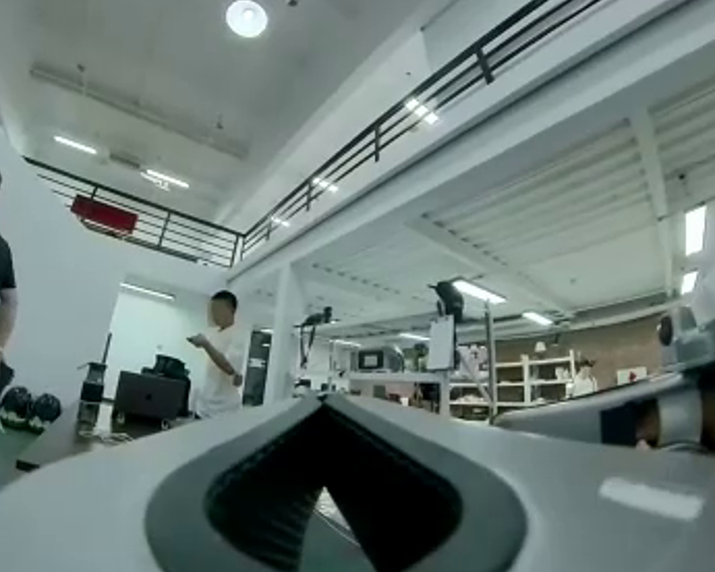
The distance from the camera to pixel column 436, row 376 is 1.79 metres.
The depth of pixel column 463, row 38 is 2.50 metres.
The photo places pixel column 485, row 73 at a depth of 2.01 metres.
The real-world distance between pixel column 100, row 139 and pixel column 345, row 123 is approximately 6.05 metres.
